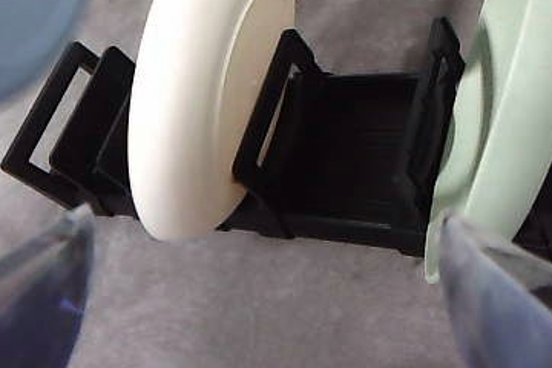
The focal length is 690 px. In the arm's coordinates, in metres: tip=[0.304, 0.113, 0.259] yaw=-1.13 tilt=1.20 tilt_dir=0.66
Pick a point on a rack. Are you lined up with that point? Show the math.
Rack: pixel (333, 161)
Going straight down, the gripper lands: below the image
Offset right in the image ≈ -0.075 m
Offset up in the image ≈ 0.209 m
Image right, in the arm's axes = (cos(yaw), sin(yaw)) = (cos(-1.13), sin(-1.13)) = (0.427, -0.904)
Image up, in the arm's axes = (-sin(yaw), cos(yaw)) = (0.904, 0.427)
Move = offset right * image right + offset up * image up = -0.075 * (0.427, -0.904) + 0.209 * (0.904, 0.427) = (0.157, 0.157) m
Target = tip + move = (0.304, 0.113) + (0.157, 0.157) = (0.461, 0.270) m
Distance to move = sqrt(0.157^2 + 0.157^2) = 0.222 m
Lined up (within 0.02 m)? 0.222 >= 0.02, so no
